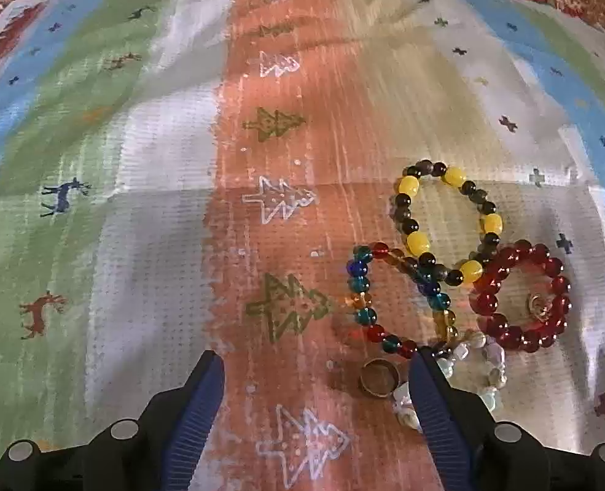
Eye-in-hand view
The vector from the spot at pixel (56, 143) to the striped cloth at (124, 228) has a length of 111 mm.
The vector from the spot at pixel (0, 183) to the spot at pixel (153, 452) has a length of 263 mm.
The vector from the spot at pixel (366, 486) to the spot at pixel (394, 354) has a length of 68 mm.
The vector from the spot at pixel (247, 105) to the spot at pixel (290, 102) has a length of 32 mm.
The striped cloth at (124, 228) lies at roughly 205 mm from the camera.
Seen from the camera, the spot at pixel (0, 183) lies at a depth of 216 mm.
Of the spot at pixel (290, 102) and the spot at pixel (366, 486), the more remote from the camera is the spot at pixel (290, 102).
